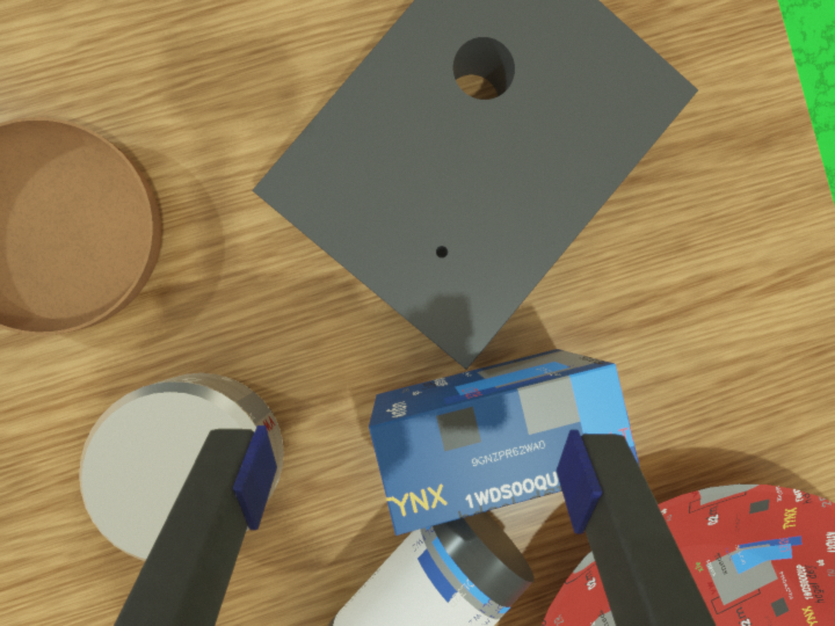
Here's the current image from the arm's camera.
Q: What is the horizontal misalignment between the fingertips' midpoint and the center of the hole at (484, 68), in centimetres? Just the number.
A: 15.3
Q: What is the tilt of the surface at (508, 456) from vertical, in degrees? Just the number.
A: 90
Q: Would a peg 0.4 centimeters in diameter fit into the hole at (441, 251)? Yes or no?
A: yes
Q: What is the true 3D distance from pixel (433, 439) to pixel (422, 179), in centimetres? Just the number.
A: 11.6
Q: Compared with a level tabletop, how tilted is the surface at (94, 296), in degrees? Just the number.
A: 0
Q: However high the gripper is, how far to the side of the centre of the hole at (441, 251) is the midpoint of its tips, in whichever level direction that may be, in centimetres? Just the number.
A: 6.5
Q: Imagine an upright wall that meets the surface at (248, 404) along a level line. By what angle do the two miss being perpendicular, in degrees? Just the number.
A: 90
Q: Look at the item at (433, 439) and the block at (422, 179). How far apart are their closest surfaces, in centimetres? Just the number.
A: 0.7
